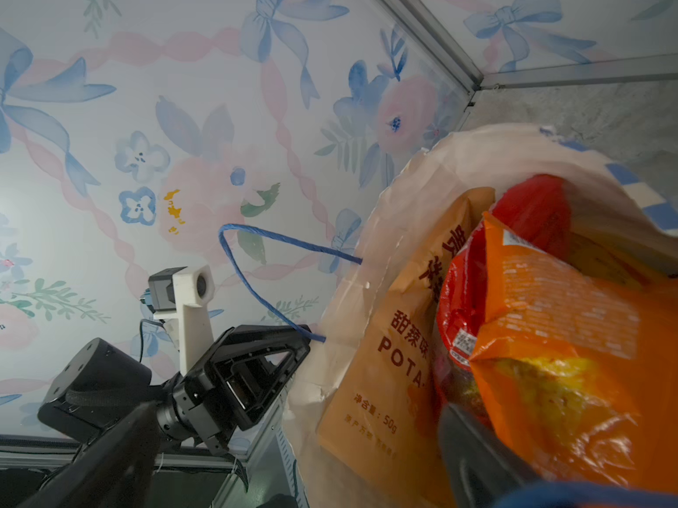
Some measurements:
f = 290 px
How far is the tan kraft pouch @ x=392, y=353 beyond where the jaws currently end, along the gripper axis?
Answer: The tan kraft pouch @ x=392, y=353 lies ahead of the gripper tips, along the gripper axis, by 4.1 inches.
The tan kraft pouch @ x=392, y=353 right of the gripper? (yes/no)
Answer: yes
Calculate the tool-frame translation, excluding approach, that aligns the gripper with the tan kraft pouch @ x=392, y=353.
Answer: To line the gripper up with the tan kraft pouch @ x=392, y=353 in its own frame, it should move 2.6 inches right and 2.9 inches down.
